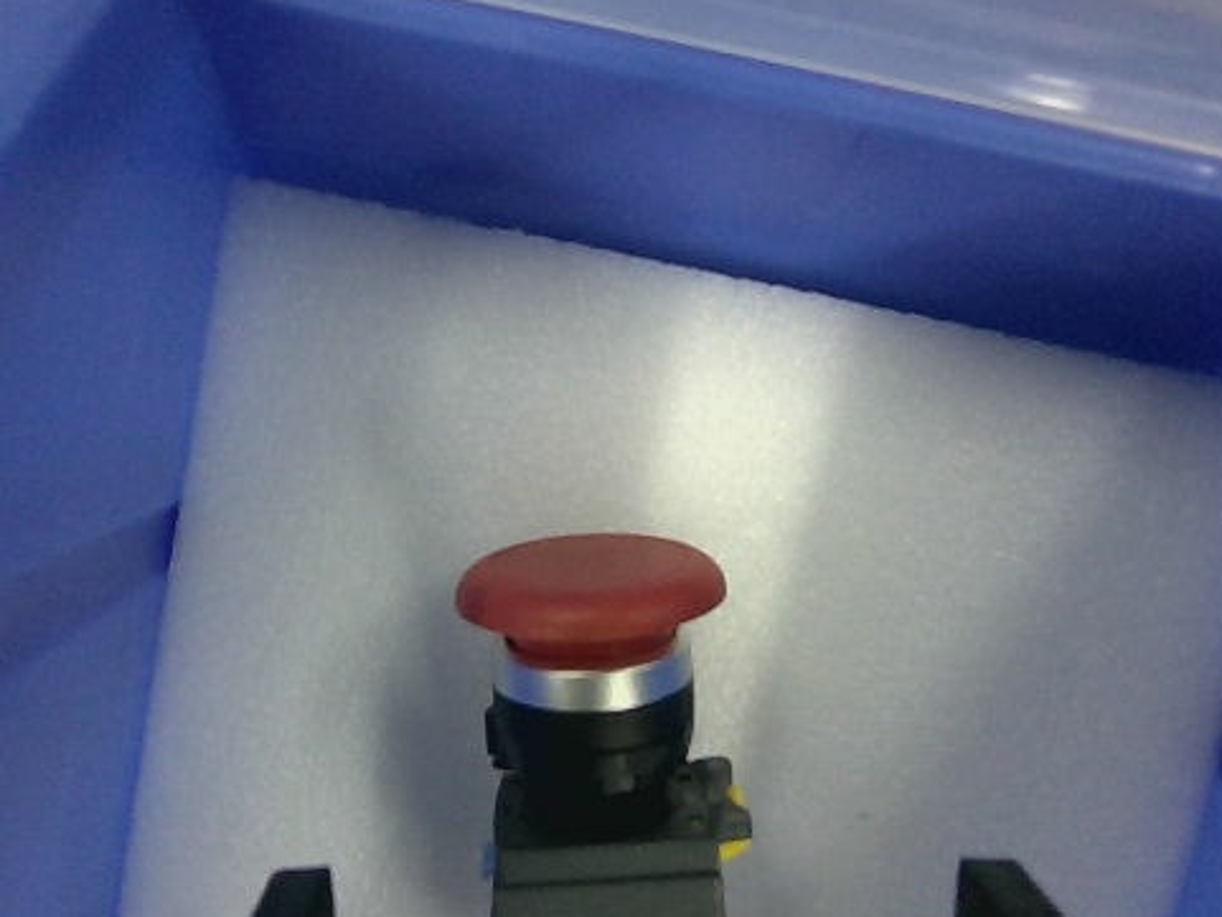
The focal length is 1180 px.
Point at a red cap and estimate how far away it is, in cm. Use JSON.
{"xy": [580, 600], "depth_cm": 16.0}
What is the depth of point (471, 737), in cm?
19.9
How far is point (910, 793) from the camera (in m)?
0.20
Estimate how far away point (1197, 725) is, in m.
0.20
